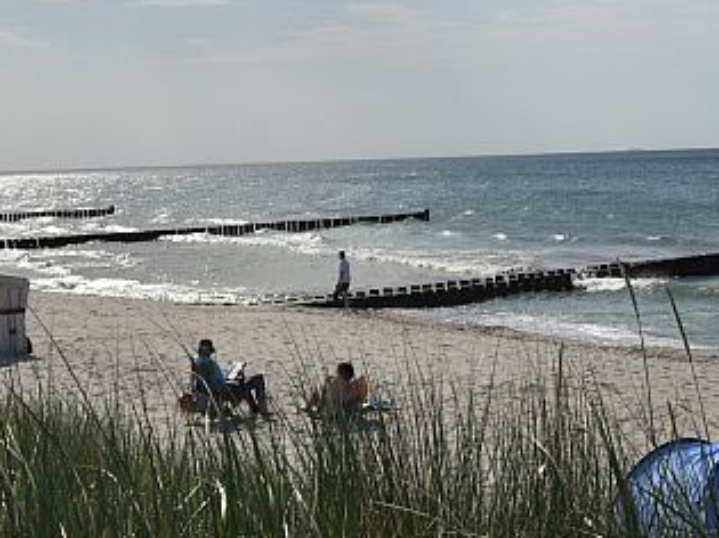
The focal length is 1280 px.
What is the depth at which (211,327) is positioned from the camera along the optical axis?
20.1 m

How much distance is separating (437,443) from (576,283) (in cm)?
2662

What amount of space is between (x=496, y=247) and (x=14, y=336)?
2957 cm

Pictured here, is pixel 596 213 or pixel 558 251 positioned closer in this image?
pixel 558 251

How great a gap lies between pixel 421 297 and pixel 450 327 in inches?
201

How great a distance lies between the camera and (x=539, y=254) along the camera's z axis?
3941cm

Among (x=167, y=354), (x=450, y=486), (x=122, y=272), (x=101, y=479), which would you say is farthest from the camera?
(x=122, y=272)

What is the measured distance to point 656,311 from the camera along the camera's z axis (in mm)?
23150

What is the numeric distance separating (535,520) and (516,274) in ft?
87.6

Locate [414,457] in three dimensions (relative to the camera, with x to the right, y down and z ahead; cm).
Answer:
(14, 50, 348)

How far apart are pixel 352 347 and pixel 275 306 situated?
304 inches

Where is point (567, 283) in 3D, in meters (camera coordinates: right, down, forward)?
(4.60, 0.31, 29.08)

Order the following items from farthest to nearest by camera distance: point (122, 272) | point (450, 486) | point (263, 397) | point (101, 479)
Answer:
point (122, 272) → point (263, 397) → point (450, 486) → point (101, 479)

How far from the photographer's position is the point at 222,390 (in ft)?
30.1

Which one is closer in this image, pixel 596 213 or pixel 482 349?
pixel 482 349

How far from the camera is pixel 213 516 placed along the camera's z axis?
2661 mm

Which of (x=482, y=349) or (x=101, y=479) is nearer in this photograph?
(x=101, y=479)

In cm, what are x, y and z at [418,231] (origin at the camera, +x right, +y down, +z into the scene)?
(247, -160, 5430)

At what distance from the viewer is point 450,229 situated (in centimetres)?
5447

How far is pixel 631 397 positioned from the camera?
13410mm

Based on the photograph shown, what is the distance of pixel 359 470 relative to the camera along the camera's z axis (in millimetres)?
3094

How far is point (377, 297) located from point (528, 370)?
468 inches

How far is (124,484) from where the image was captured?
9.04 ft
